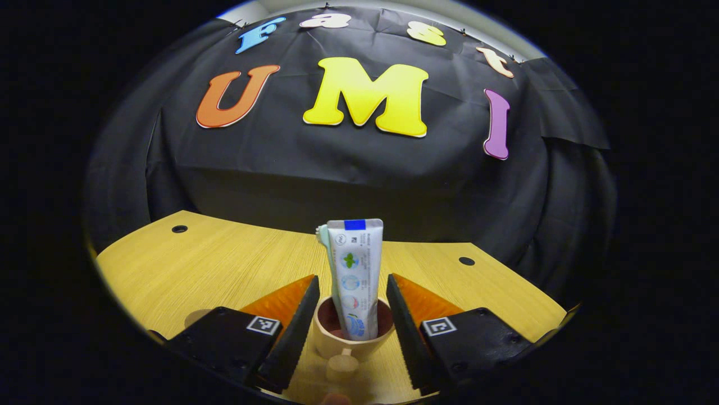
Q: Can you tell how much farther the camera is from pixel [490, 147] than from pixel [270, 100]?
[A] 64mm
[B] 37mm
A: [A]
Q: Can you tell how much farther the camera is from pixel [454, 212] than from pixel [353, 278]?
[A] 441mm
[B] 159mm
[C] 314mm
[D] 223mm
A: [A]
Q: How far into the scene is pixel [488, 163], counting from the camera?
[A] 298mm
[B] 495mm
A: [B]
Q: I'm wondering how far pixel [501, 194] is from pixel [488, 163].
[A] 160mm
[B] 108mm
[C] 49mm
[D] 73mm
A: [A]
